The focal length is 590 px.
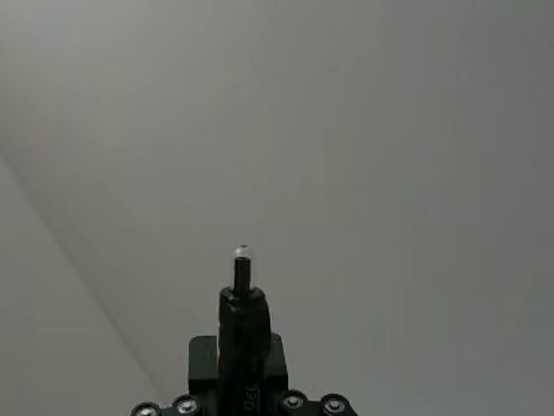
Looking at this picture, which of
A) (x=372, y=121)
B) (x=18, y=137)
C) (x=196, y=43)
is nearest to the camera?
(x=372, y=121)

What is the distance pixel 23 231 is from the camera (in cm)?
73.6

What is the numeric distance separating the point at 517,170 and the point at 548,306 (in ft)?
0.266

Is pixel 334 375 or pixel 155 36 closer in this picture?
pixel 155 36

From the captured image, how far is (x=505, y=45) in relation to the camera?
10.53 inches

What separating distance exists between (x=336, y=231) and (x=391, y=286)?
50mm

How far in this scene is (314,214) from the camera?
40.6 cm

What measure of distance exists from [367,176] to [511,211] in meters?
0.083

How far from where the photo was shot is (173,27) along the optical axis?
391 mm

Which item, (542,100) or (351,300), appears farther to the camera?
(351,300)

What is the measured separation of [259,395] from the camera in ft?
0.482

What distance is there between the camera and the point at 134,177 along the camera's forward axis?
1.780 feet

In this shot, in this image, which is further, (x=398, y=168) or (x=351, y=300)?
(x=351, y=300)

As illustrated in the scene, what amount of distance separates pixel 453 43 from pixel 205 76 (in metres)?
0.177

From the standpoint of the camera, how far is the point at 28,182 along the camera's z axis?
0.710 meters

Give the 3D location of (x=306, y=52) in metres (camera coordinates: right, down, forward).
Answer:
(0.017, -0.089, 0.334)

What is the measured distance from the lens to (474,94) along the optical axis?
0.289 meters

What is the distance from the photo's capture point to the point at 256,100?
14.94 inches

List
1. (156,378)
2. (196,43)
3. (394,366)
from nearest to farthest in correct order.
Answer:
(196,43) < (394,366) < (156,378)

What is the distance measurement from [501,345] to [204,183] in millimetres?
242

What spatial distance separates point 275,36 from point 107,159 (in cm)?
27.7

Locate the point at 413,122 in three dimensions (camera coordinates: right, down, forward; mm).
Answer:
(72, -46, 318)

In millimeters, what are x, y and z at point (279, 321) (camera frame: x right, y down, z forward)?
(1, 97, 513)
